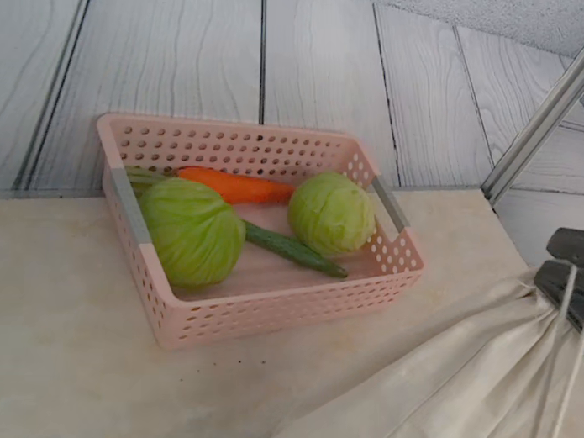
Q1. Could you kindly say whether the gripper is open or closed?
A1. I'm afraid it isn't clear from this photo whether the gripper is open or closed, as only a dark part that may belong to it shows at the right edge.

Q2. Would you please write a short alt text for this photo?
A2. A perforated basket holding assorted vegetables sits on a pale surface beside grey wood-look panels.

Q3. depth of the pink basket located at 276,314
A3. 58.6 centimetres

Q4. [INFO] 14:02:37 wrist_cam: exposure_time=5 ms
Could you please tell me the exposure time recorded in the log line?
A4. The recorded exposure time is 5 ms.

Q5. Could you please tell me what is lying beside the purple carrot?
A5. The carrot is actually orange, and it lies near two round green vegetables and a long dark green one.

